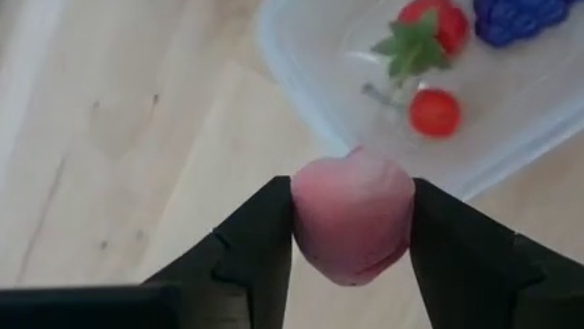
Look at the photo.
- Comparing closeness to the camera, which of these claims is accurate: the small pink rounded toy fruit seen at (x=351, y=213) is nearer or the tupperware is nearer?
= the small pink rounded toy fruit is nearer
- When painting this scene from back to front, would the small pink rounded toy fruit seen at (x=351, y=213) be painted after the tupperware?
= yes
